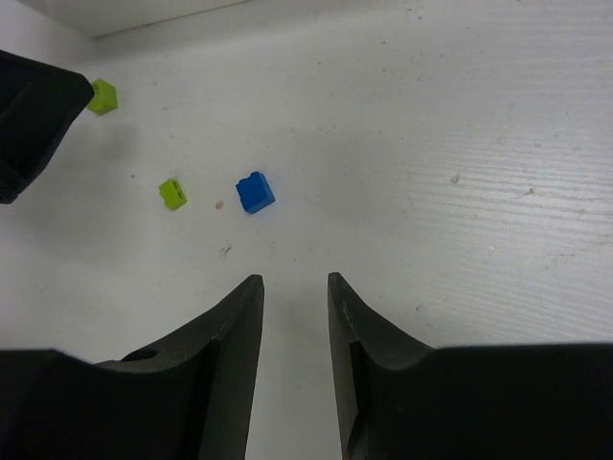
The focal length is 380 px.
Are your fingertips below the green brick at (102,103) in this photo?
Yes.

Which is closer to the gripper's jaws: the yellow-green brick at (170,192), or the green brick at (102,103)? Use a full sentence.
Of the yellow-green brick at (170,192) and the green brick at (102,103), the one the claw is nearest to is the yellow-green brick.

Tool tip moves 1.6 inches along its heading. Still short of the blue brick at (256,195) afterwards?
Yes.

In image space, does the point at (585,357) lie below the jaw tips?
Yes.

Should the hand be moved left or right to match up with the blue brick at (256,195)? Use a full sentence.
Relative to my fingers, the blue brick at (256,195) is on my left.

